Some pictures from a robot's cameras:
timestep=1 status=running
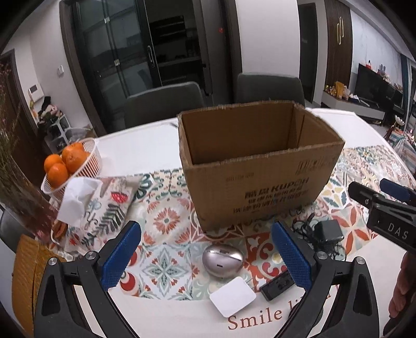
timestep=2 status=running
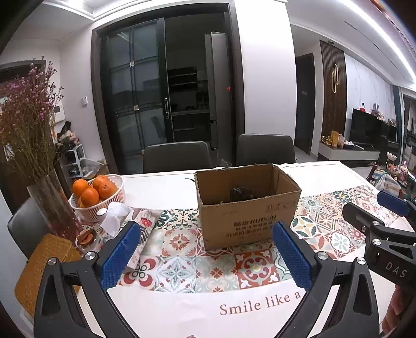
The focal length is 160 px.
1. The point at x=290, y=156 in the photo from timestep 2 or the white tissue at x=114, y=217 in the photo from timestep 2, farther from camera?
The more distant is the point at x=290, y=156 in the photo from timestep 2.
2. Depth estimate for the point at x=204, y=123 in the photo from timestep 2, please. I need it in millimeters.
Its depth is about 1925 millimetres.
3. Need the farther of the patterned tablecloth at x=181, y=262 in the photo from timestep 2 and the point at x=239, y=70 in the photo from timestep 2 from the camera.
That's the point at x=239, y=70 in the photo from timestep 2.
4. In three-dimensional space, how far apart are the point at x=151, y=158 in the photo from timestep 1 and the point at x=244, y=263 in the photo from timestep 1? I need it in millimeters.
Roughly 348 millimetres.
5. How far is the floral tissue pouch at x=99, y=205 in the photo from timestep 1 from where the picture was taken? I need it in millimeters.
250 millimetres.
